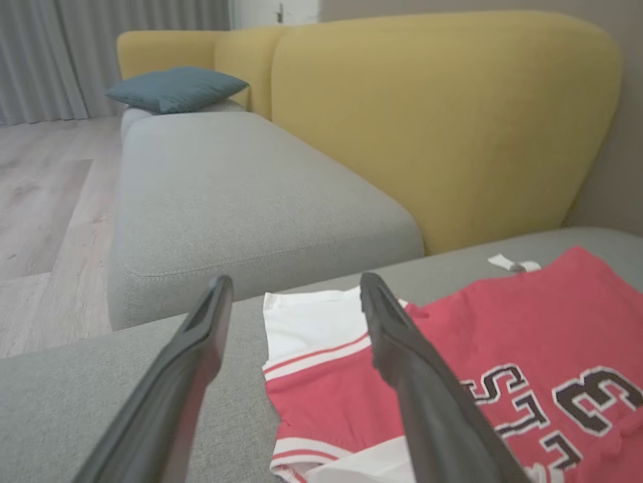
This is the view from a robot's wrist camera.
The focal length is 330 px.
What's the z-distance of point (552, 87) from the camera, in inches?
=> 20.5 in from the camera.
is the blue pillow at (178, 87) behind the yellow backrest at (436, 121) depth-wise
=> Yep
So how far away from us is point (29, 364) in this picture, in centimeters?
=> Looks like 26.9 cm.
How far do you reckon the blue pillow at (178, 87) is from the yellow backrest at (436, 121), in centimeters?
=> It comes to 118.1 cm.
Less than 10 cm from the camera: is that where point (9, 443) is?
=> Nope
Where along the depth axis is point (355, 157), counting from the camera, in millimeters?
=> I'd say 885 mm.
